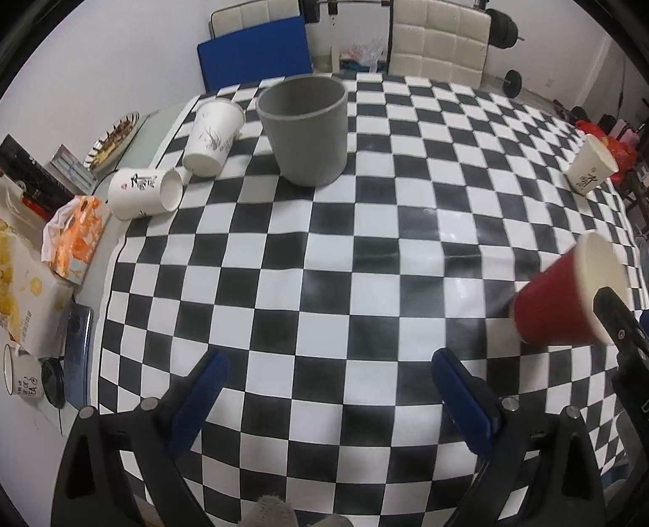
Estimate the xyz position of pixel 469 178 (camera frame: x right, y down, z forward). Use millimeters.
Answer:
(182, -110, 278)

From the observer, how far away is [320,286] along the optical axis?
0.24 meters

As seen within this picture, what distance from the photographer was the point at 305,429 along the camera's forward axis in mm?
194

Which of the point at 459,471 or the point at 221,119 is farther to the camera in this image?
the point at 221,119

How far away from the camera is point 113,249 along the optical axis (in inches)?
11.41

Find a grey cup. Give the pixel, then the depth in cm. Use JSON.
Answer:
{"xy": [305, 130], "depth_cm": 20.5}

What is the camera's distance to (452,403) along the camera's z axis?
8.5 centimetres

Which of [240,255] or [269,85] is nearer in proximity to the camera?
[240,255]

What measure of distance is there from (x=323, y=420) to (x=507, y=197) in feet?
1.09

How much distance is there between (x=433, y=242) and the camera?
250 millimetres

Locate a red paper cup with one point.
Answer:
[566,297]

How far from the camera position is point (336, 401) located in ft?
0.66

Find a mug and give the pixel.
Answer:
[22, 377]

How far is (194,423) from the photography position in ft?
0.24

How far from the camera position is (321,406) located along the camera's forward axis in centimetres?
20.1

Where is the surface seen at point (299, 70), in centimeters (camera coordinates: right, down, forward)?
(-11.0, -83.9, 88.2)

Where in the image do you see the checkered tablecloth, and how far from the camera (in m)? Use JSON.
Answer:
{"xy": [326, 251], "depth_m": 0.255}

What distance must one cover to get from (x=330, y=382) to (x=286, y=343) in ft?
0.17

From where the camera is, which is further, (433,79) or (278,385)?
(433,79)

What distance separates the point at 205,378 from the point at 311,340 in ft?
0.46

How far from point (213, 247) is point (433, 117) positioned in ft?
1.19
